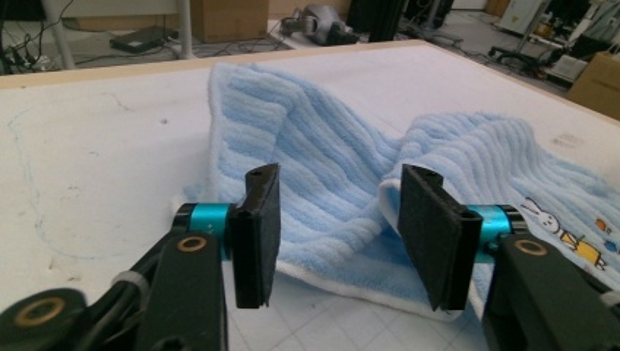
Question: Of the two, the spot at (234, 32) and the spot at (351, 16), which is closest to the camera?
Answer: The spot at (234, 32)

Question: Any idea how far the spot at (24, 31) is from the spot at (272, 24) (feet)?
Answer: 5.3 ft

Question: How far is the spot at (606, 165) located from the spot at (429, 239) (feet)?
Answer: 1.2 ft

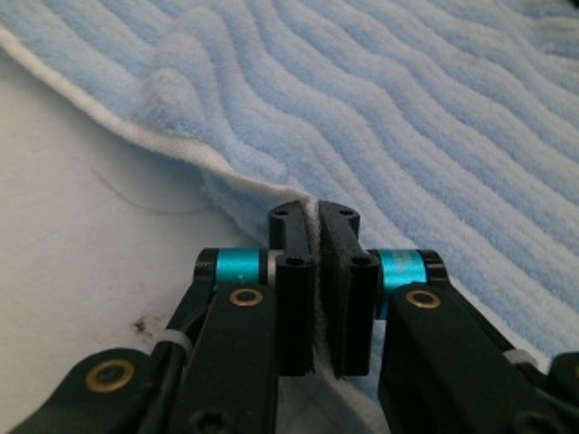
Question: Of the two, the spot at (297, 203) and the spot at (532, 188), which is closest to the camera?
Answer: The spot at (297, 203)

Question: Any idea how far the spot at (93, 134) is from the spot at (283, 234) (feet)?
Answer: 0.3 ft

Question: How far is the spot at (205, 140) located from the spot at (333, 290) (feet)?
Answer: 0.2 ft

